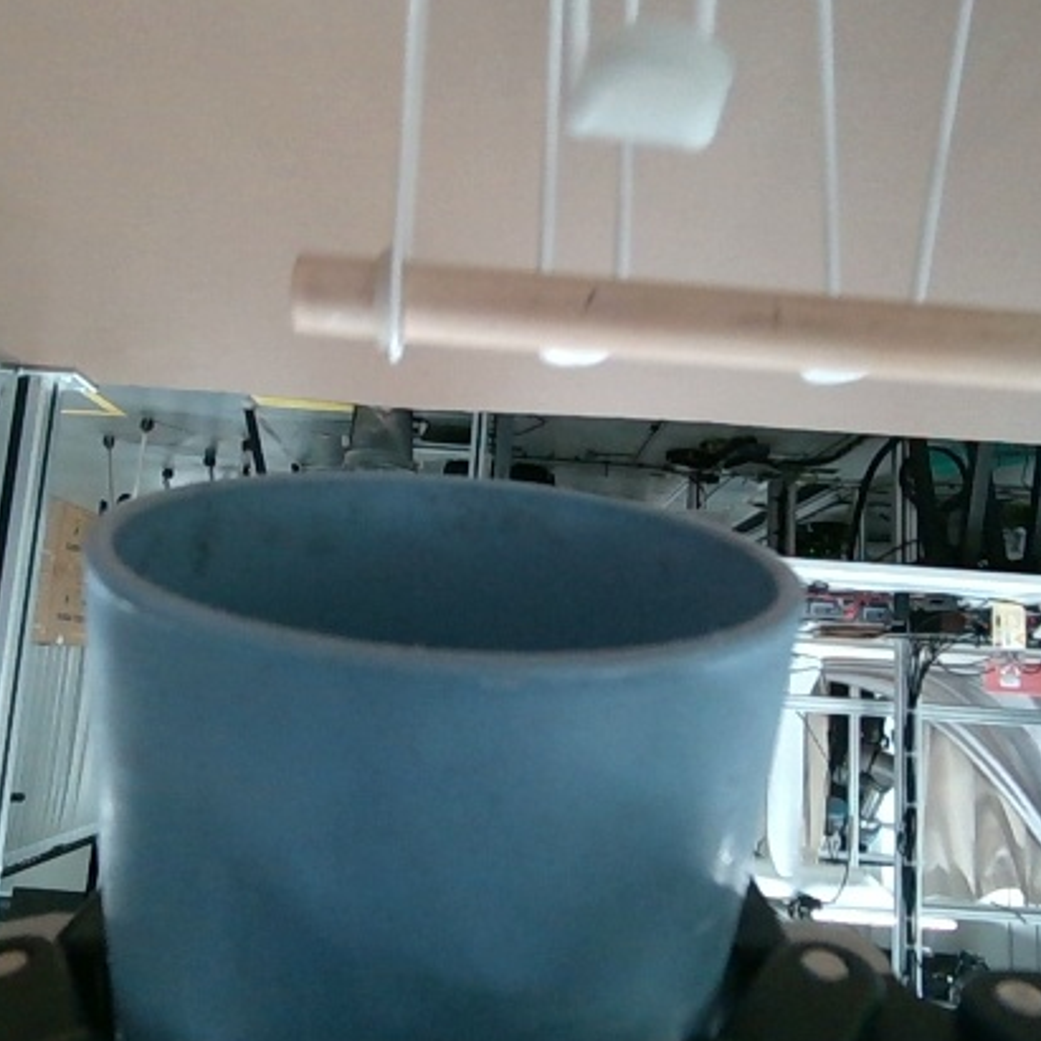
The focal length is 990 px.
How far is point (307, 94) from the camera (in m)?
0.413
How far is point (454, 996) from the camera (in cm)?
8.2
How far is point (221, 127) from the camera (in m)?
0.442
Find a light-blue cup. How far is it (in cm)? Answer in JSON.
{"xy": [439, 730], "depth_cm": 7.6}
